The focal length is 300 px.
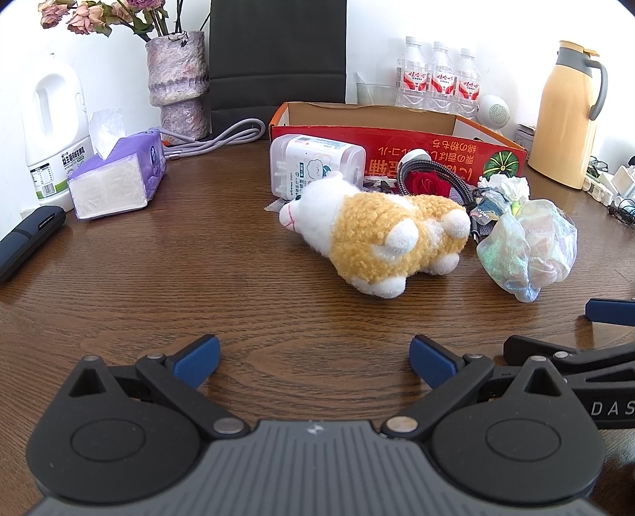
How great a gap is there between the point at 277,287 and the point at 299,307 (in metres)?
0.023

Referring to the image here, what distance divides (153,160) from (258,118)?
243 millimetres

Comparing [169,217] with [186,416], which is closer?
[186,416]

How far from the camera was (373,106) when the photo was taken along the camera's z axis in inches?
17.84

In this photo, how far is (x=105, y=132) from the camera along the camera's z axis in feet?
0.876

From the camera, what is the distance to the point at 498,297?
0.184 m

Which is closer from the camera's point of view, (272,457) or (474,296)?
(272,457)

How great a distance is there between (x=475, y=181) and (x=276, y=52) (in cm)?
39.2

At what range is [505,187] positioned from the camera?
0.885 feet

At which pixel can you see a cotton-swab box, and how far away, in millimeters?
(313, 166), 241 millimeters

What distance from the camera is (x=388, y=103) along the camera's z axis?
0.528 m

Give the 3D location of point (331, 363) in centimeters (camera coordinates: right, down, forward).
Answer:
(0.8, 5.1, 14.8)

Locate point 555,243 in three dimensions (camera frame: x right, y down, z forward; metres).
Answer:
(0.162, -0.015, 0.153)

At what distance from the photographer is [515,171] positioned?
30.1 cm

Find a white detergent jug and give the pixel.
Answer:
(51,130)

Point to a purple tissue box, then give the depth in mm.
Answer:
[119, 178], 258 mm

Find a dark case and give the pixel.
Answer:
(28,239)

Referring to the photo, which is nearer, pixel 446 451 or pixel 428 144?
pixel 446 451

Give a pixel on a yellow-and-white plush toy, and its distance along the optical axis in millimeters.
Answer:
[381,242], 154 millimeters

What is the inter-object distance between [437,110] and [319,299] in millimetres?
535

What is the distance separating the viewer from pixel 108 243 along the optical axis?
0.780 ft

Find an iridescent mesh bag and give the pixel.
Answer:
(527, 249)

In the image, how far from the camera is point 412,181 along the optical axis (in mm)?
257
